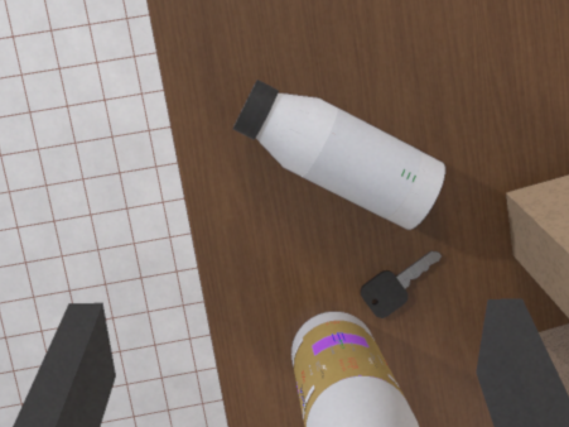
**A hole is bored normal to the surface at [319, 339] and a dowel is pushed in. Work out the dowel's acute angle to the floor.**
0 degrees

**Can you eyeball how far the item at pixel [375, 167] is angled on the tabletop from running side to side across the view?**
27 degrees

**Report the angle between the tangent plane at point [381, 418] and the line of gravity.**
22 degrees

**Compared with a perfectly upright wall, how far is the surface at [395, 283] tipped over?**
87 degrees

